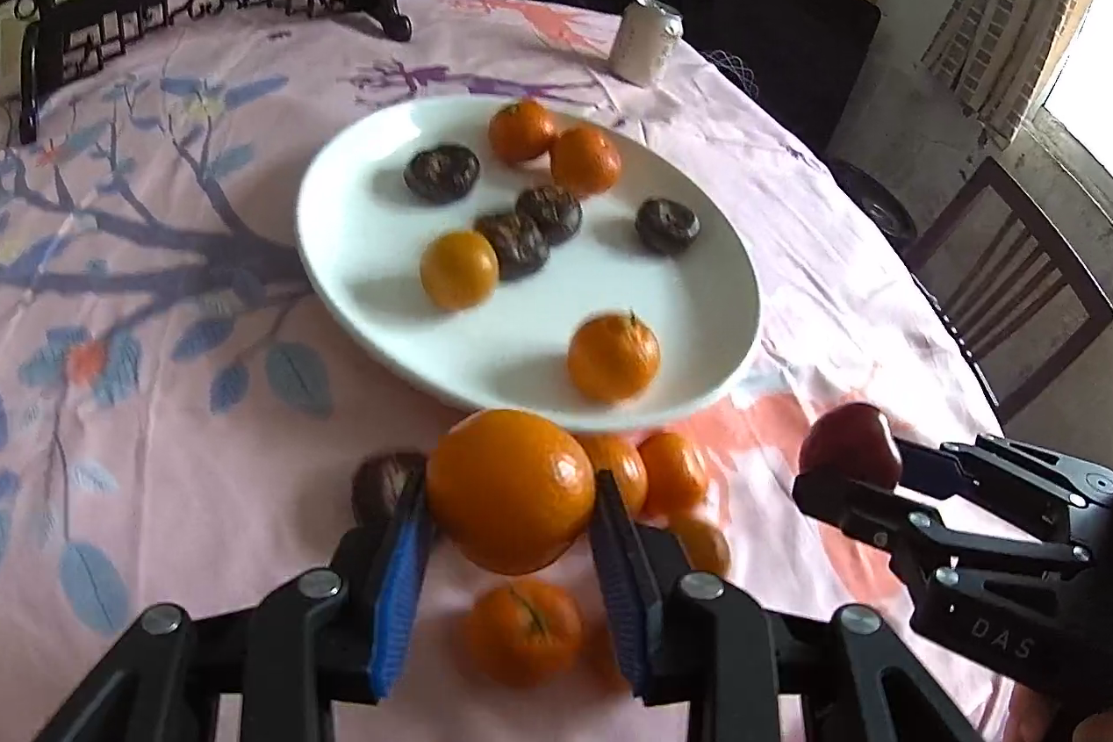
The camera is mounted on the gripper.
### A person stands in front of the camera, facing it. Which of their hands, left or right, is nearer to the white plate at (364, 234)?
right

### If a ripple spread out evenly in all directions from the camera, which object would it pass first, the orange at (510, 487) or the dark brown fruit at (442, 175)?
the orange

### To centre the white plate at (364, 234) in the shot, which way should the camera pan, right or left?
left

